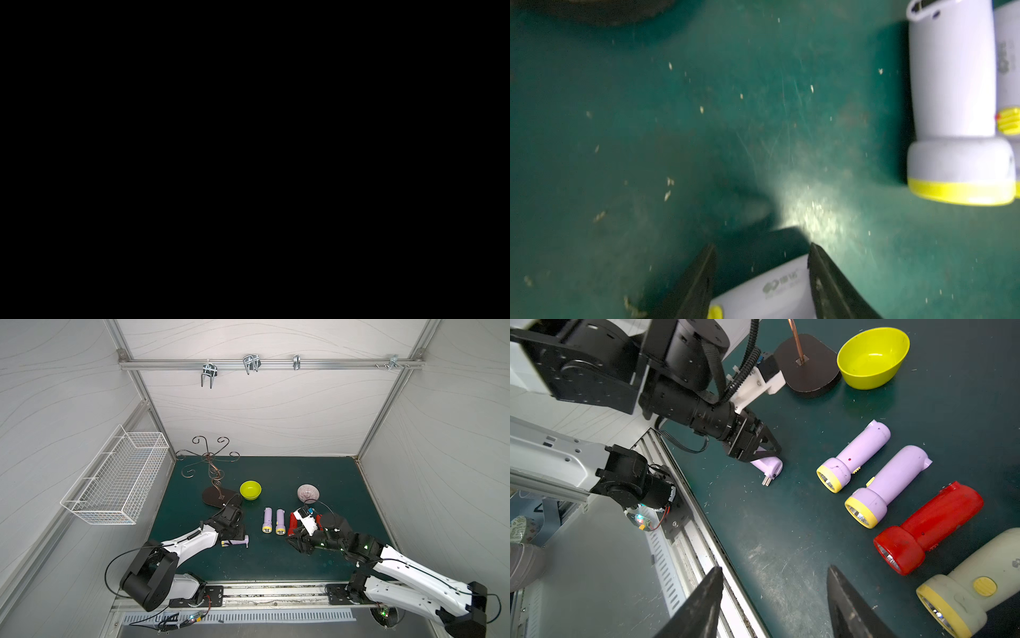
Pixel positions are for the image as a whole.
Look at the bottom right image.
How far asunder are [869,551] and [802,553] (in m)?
0.095

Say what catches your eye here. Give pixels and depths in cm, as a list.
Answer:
- plug (767, 482): 34.3 cm

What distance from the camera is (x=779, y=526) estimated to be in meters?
0.307

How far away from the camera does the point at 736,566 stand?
1.007 feet

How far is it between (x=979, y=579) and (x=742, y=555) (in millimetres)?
289

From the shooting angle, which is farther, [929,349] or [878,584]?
[929,349]

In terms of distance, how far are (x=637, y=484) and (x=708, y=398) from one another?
23.3 cm

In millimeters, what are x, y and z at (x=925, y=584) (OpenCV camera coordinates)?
(167, 112, 194)

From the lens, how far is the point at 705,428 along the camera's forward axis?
9.68 inches

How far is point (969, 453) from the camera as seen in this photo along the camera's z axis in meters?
0.248

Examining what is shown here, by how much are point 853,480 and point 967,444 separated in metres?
0.158

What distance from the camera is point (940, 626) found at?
7.66 inches

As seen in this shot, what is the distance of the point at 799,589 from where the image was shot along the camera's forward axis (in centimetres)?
25.8

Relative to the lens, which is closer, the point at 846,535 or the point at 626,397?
the point at 626,397

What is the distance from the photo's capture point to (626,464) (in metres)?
0.323

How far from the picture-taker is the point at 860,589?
9.16 inches

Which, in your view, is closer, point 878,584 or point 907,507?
point 878,584

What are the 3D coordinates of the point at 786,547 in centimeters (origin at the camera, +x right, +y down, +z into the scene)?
(2.5, 11.0, 28.9)
